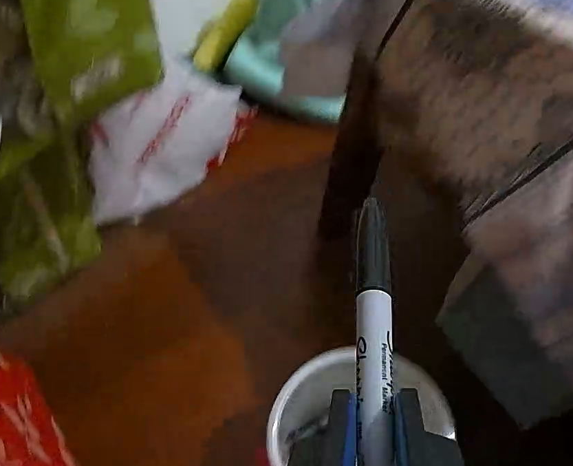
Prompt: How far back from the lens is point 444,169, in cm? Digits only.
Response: 35.7

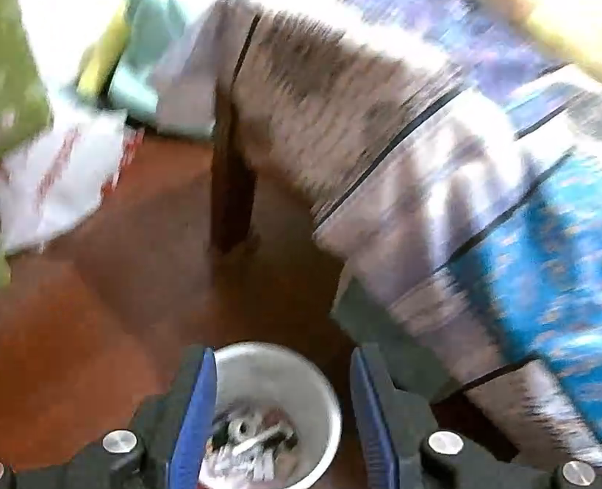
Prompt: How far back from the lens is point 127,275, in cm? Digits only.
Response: 75.9

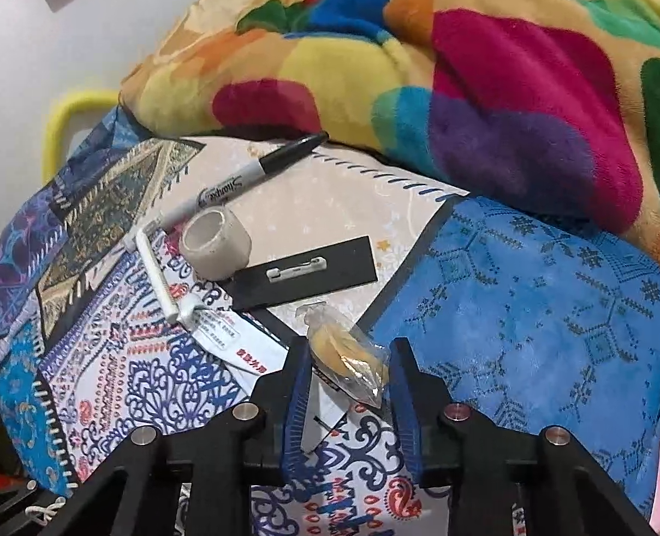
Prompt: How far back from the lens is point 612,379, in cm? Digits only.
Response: 9.3

